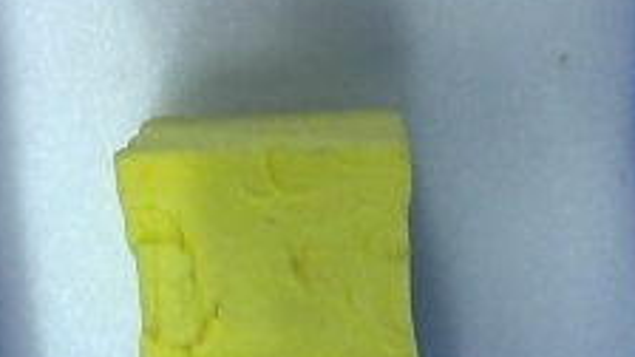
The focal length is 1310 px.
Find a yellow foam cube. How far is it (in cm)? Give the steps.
Pixel: (270, 287)
Endpoints: (140, 294), (412, 280)
Size in the image = sqrt((412 - 140)**2 + (294 - 280)**2) = 272 px
True size ~ 5.2 cm
Depth = focal length * true size / size in the image = 1310 * 5.2 / 272 = 25.0 cm
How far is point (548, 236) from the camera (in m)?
0.31
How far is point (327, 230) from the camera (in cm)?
24.9
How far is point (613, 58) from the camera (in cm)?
29.8
